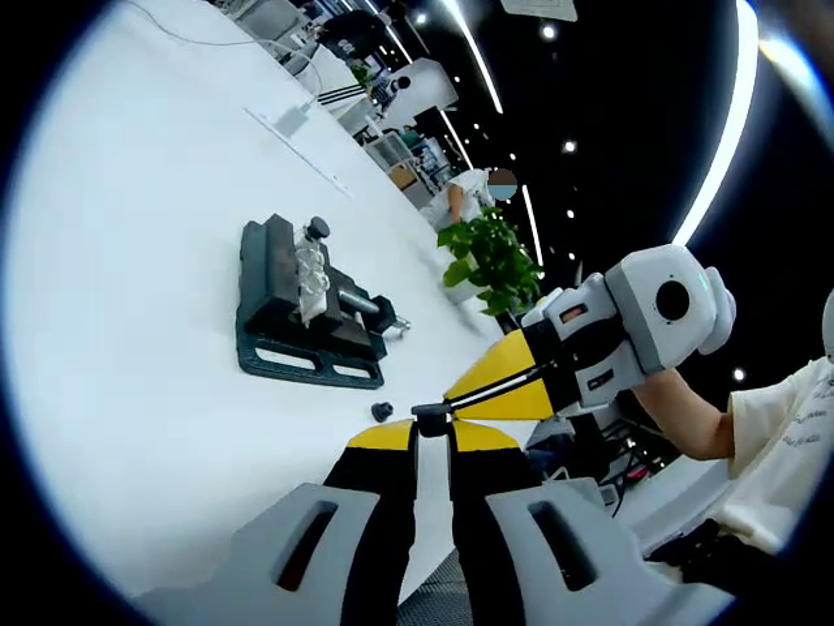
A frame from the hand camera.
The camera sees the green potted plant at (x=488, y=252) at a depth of 29.9in.
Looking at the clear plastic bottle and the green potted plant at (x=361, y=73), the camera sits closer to the clear plastic bottle.
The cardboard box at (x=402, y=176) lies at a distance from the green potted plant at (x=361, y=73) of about 100.8in.
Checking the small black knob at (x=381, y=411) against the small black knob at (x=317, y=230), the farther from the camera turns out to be the small black knob at (x=381, y=411).
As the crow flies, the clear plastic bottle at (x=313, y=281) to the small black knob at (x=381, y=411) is 5.0in.
